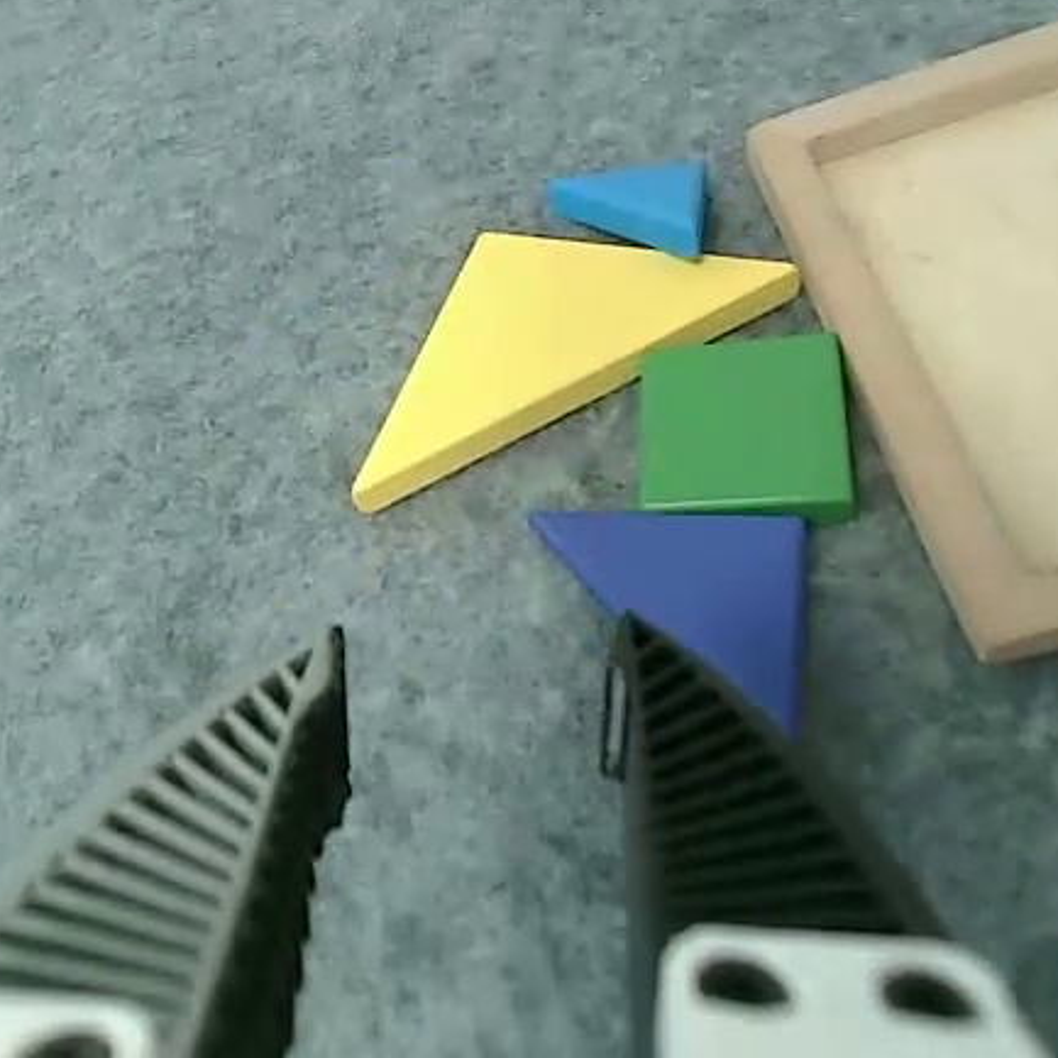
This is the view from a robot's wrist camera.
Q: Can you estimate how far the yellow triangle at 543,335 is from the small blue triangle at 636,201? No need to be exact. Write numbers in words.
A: Thirty-two millimetres.
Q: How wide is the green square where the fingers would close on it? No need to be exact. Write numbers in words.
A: Thirty-four millimetres.
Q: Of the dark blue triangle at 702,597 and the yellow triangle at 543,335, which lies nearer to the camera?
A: The dark blue triangle.
